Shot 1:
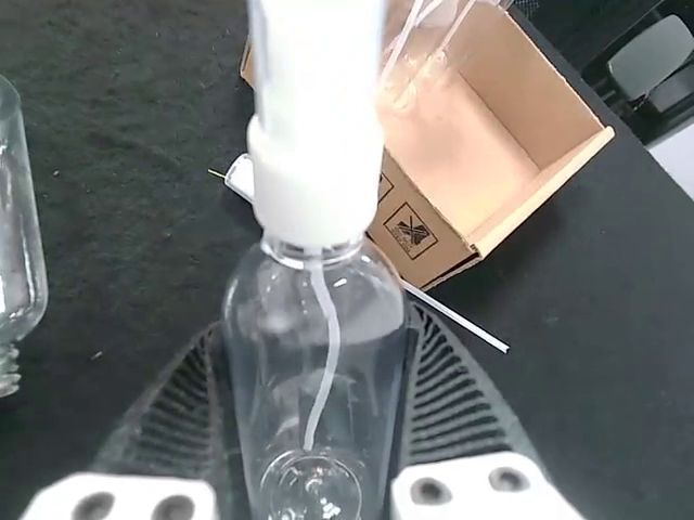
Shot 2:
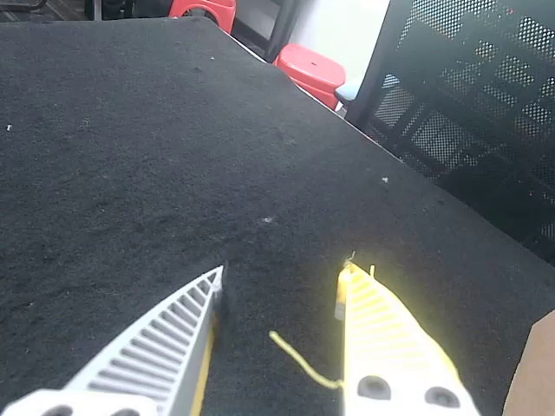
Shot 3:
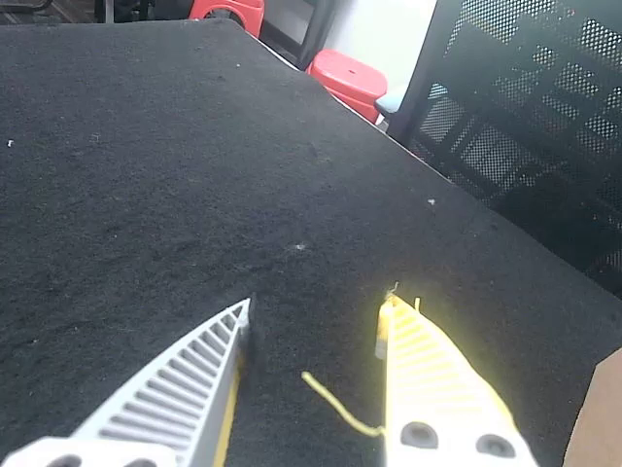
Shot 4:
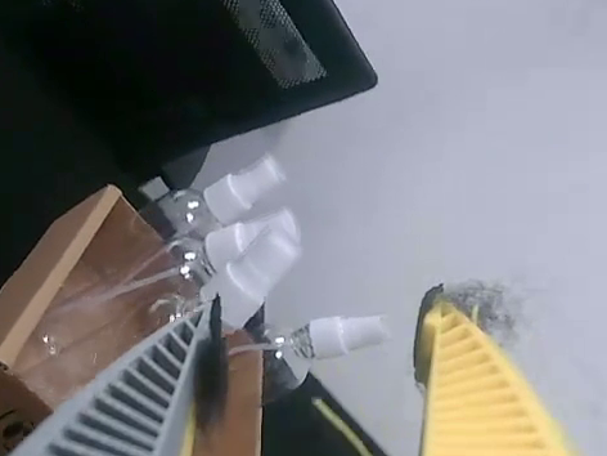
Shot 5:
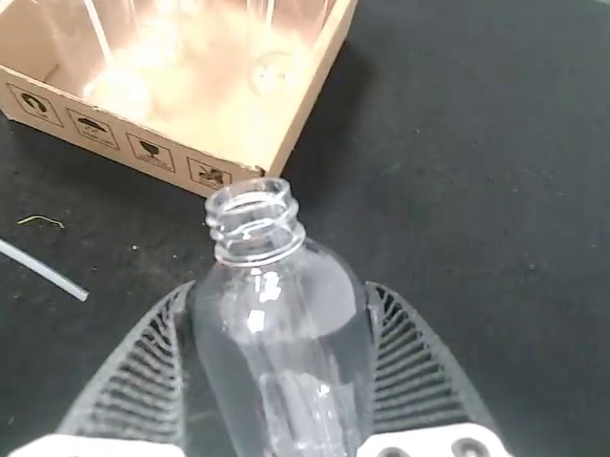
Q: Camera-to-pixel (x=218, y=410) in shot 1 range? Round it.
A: 0.10 meters
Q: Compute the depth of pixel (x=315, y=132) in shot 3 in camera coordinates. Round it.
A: 0.40 meters
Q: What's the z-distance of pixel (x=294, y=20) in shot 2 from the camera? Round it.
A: 1.63 meters
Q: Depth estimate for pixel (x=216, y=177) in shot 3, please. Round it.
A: 0.31 meters
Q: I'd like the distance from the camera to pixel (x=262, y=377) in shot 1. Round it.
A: 0.10 meters
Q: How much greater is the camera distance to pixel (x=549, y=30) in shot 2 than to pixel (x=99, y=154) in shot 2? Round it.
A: 0.15 meters
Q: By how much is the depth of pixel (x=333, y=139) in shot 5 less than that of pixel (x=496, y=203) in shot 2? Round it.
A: 0.27 meters
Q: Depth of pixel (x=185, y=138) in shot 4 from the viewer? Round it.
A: 0.63 meters
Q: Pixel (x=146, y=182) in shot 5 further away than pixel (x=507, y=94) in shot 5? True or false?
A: false
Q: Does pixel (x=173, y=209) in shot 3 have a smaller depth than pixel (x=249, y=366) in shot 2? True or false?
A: false
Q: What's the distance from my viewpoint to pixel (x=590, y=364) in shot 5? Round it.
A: 0.24 meters
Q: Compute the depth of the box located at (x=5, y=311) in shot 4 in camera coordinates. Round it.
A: 0.25 meters
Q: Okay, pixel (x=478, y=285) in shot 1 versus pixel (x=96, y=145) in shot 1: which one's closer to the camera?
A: pixel (x=96, y=145) in shot 1
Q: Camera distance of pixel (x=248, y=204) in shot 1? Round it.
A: 0.23 meters
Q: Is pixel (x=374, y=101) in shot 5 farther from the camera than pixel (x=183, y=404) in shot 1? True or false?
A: true
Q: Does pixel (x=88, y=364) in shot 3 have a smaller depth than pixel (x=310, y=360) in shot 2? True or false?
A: true
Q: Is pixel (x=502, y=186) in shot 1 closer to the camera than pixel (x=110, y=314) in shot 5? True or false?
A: false
